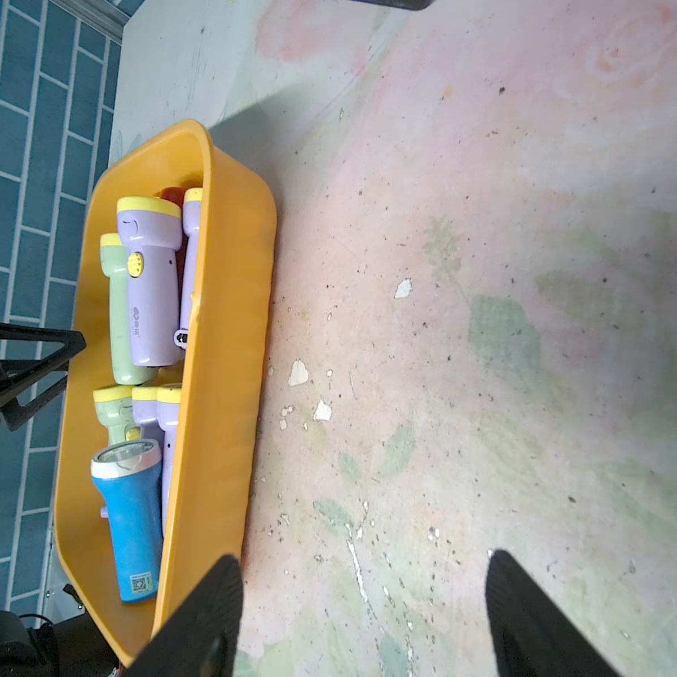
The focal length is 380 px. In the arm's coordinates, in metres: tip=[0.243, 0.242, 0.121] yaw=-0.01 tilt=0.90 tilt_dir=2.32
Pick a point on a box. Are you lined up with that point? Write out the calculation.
Box: pixel (223, 328)
Going straight down, the gripper lands at: (510, 495)
Error right in the picture ≈ -0.162 m
Error up in the picture ≈ 0.085 m
Picture right, in the arm's axes = (cos(yaw), sin(yaw)) = (cos(-0.01), sin(-0.01)) = (1.000, -0.010)
Picture up, in the arm's axes = (-sin(yaw), cos(yaw)) = (0.010, 1.000)
Move = error right · picture right + error up · picture up = -0.162 · (1.000, -0.010) + 0.085 · (0.010, 1.000) = (-0.161, 0.087) m
New position = tip + move = (0.243, 0.242) + (-0.161, 0.087) = (0.082, 0.329) m
Length of the move = √((-0.161)² + 0.087²) = 0.183 m
Lined up (within 0.02 m)? 0.183 ≥ 0.02, so no
